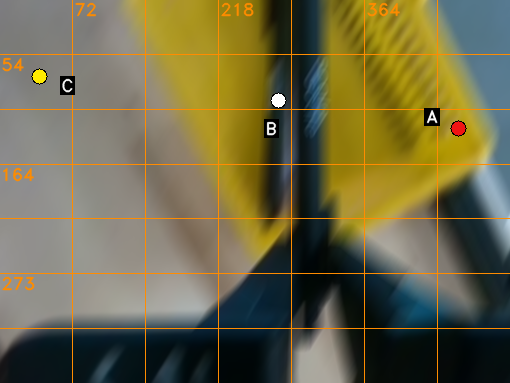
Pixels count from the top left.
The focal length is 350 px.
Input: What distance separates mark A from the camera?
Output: 5.8 inches
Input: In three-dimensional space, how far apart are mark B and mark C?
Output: 4.7 inches
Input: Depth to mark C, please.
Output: 7.1 inches
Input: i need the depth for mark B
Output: 6.8 inches
